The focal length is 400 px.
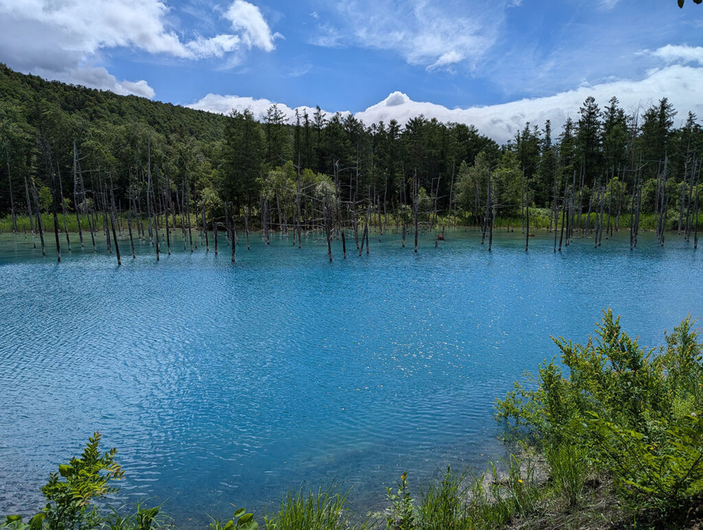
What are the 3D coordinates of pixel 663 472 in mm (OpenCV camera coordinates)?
(2873, 1909, 3639)

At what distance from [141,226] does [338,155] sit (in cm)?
3130

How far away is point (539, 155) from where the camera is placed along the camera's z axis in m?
72.4

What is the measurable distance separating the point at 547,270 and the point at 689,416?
93.7 ft

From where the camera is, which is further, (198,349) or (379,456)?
(198,349)

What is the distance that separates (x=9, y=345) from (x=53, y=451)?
9.40 m

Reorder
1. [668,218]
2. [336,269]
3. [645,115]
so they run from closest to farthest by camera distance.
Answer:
[336,269] < [668,218] < [645,115]

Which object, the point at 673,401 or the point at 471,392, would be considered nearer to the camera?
the point at 673,401

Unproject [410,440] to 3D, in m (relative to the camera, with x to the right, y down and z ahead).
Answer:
(1.31, 3.86, 8.72)

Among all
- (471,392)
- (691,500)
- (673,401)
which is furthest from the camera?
(471,392)

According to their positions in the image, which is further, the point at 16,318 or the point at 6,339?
the point at 16,318

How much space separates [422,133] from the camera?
229 feet

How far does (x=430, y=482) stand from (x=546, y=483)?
77.1 inches

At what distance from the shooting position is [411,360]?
530 inches

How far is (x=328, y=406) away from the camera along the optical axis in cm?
1054

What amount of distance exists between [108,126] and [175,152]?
41.4ft

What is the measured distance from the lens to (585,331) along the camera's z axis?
51.5 ft

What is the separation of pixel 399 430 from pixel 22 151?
233ft

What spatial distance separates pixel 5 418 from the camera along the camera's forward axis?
988 centimetres

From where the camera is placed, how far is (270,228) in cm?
5962

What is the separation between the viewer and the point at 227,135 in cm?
5878

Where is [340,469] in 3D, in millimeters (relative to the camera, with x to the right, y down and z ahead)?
(-222, 4001, 7754)

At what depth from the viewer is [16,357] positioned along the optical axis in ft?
45.6
